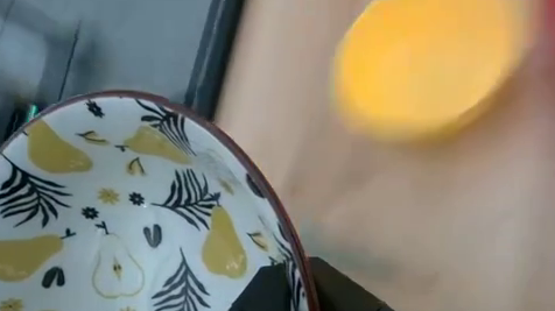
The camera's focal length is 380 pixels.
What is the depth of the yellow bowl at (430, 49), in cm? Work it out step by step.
Real span ~ 12.3 cm
Edges: (335, 66), (514, 66)
Span in the image = 514 - 335 = 179 px
Depth = focal length * real span / span in the image = 380 * 12.3 / 179 = 26.1 cm
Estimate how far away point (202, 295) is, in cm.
15.1
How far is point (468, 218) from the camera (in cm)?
25.1
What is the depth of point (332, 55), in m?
0.347
